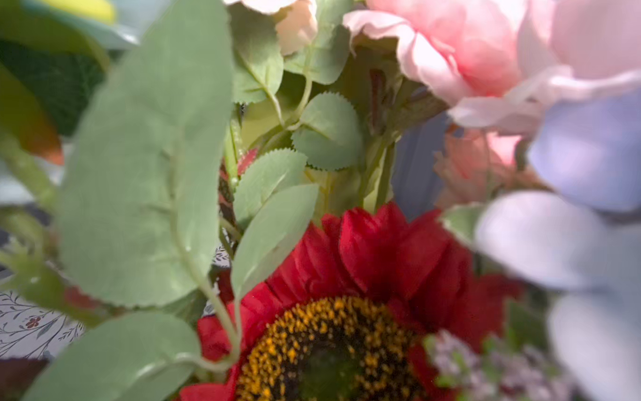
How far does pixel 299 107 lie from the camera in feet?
0.415

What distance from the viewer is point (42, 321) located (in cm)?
37.4

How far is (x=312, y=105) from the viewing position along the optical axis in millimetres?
128

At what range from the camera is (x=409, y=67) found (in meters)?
0.102

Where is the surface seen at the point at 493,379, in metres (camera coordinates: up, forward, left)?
(-0.030, 0.064, -0.030)

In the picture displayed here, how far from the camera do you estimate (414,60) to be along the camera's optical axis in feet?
0.329

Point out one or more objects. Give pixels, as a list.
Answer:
- red sunflower (328, 365)

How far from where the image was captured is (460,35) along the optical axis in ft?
0.339

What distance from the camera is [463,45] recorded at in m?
0.103

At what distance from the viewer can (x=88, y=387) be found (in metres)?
0.055
